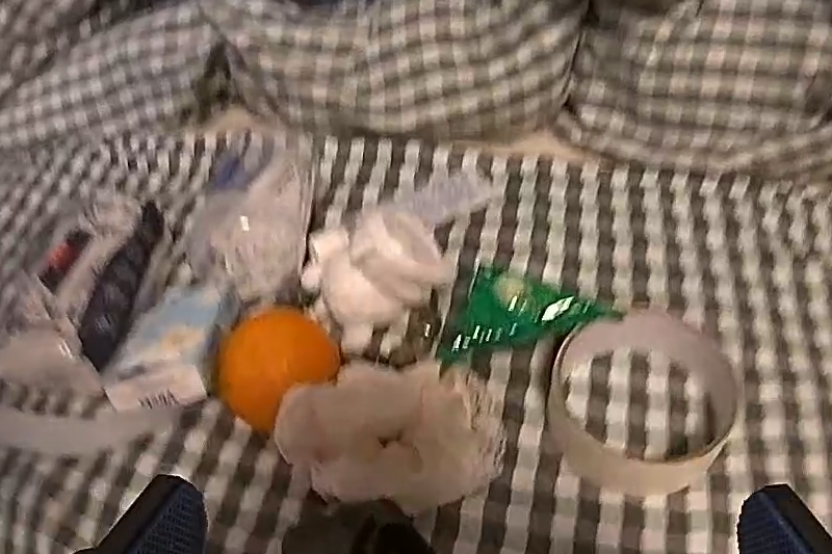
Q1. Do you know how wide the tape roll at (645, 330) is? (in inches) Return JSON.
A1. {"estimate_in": 3.4}

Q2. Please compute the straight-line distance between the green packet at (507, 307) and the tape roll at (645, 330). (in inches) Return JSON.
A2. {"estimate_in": 2.7}

